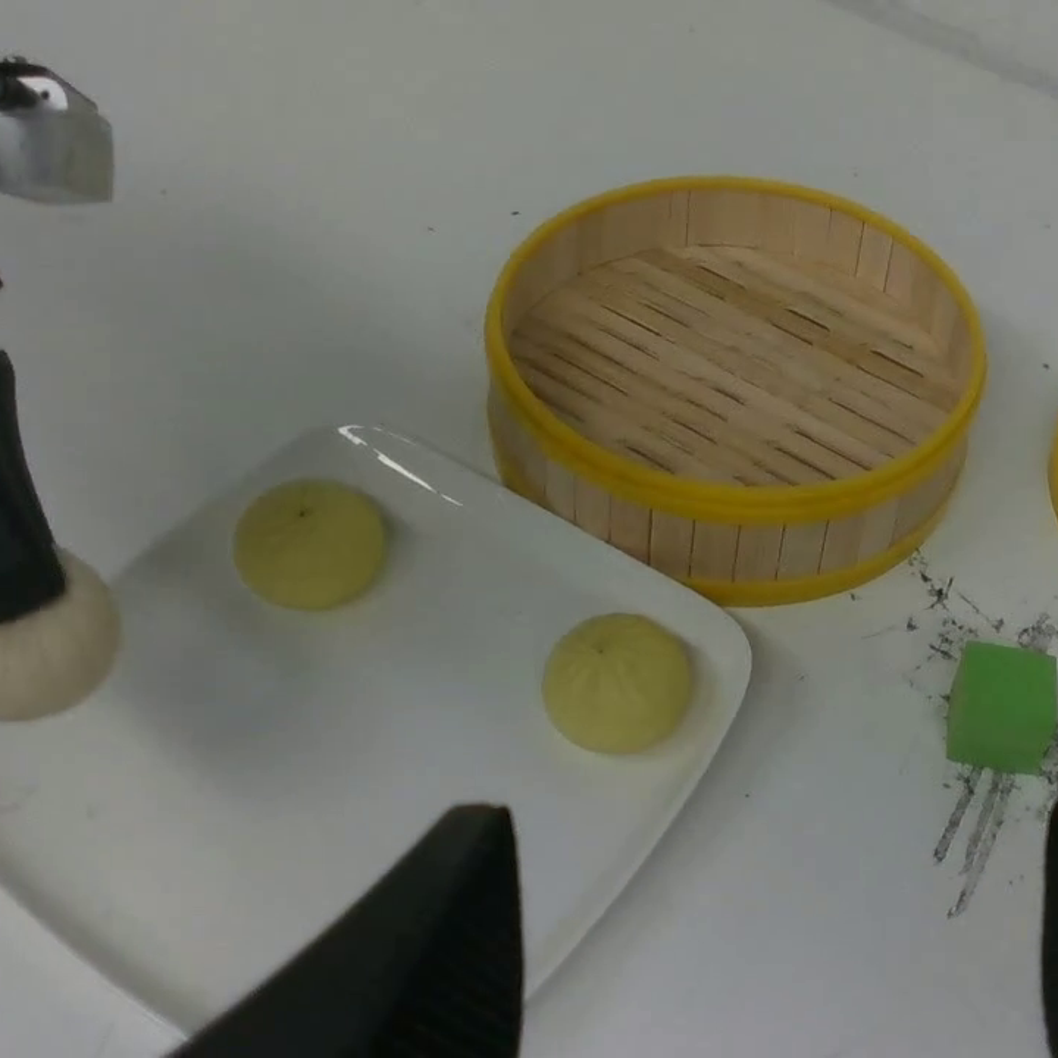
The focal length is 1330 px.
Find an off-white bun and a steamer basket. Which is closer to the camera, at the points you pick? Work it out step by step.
Off-white bun: pixel (15, 654), depth ≈ 40.0 cm
Steamer basket: pixel (728, 516), depth ≈ 52.3 cm
Depths: 40.0 < 52.3
Answer: off-white bun
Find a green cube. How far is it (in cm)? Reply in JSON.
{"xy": [1001, 706], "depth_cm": 49.8}
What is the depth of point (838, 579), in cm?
56.3
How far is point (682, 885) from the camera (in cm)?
47.5
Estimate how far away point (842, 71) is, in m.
0.86
